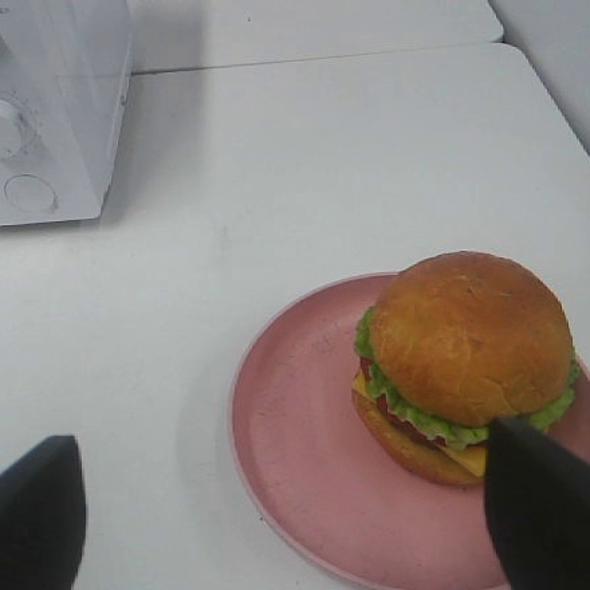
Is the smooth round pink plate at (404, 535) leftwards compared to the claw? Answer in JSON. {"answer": false}
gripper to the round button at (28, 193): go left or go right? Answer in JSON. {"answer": "left"}
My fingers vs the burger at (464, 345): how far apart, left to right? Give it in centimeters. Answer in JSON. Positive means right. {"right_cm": 9.0}
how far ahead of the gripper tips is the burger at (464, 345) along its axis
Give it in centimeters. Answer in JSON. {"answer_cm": 19.6}
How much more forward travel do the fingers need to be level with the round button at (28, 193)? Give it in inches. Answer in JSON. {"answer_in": 16.1}
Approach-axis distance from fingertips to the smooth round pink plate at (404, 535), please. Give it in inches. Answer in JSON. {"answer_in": 7.5}
